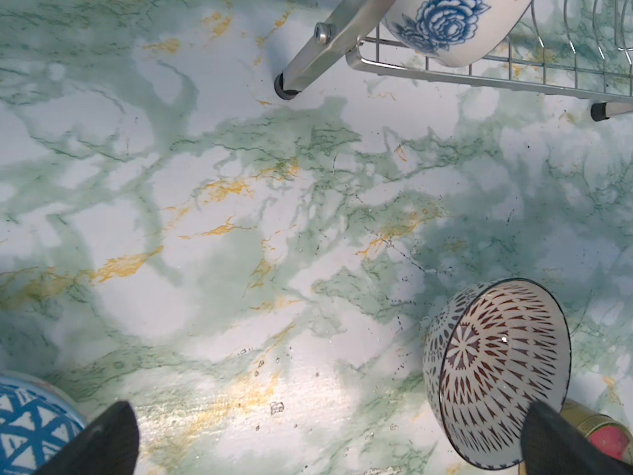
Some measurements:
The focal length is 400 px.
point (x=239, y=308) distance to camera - 9.9 inches.
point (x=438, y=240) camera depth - 12.1 inches.
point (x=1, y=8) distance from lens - 7.5 inches.
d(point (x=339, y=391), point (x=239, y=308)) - 3.6 inches.
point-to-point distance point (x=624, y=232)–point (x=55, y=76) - 19.5 inches.
